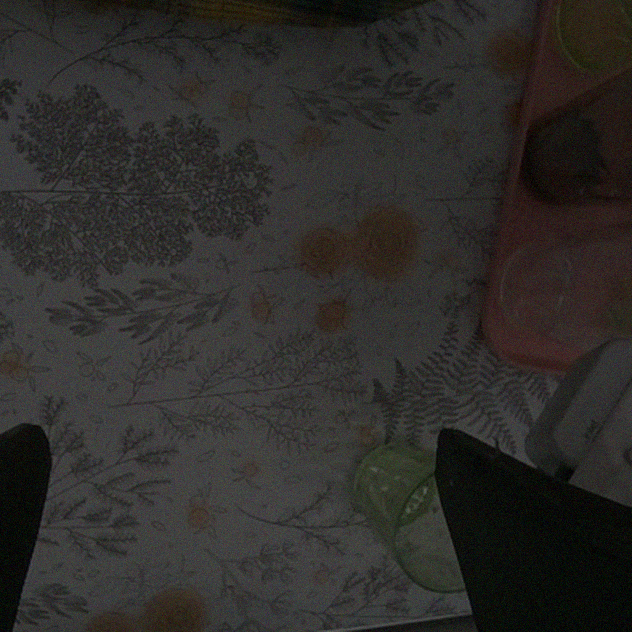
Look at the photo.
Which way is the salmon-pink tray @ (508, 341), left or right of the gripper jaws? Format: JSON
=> {"answer": "right"}
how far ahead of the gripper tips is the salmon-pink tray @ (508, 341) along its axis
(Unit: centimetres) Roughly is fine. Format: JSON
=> {"answer_cm": 20}
